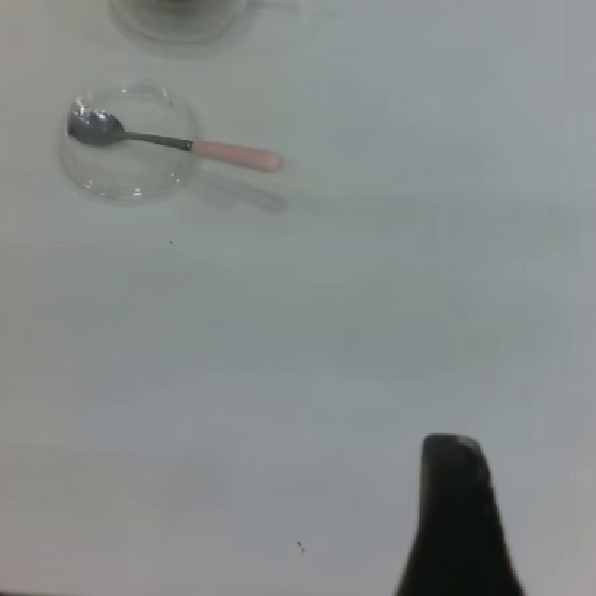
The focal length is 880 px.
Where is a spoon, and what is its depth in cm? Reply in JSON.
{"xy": [95, 127], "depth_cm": 53.6}
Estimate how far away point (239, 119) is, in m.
0.547
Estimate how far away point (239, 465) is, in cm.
45.0
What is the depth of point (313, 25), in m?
0.584
